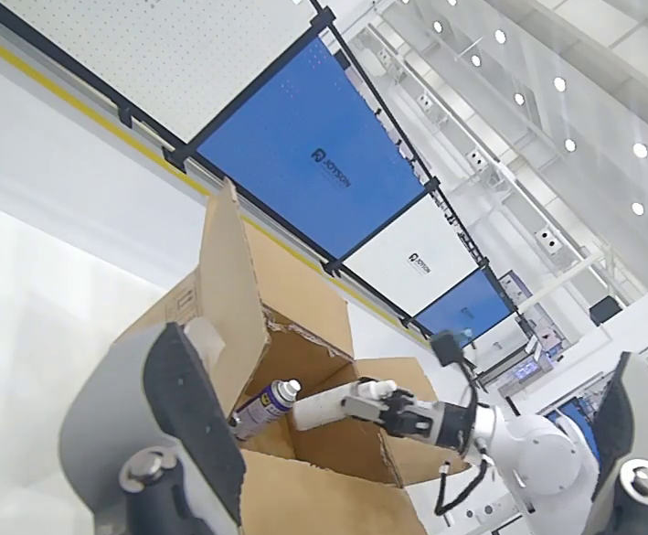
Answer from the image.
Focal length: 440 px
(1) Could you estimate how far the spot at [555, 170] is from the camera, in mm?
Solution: 8094 mm
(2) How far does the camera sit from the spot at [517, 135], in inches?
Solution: 331.6 in
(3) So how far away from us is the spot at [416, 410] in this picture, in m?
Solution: 0.492 m
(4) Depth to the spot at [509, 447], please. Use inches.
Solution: 17.9 in
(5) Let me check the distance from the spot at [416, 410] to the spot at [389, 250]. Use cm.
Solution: 341.3 cm
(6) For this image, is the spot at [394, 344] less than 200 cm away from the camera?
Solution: no
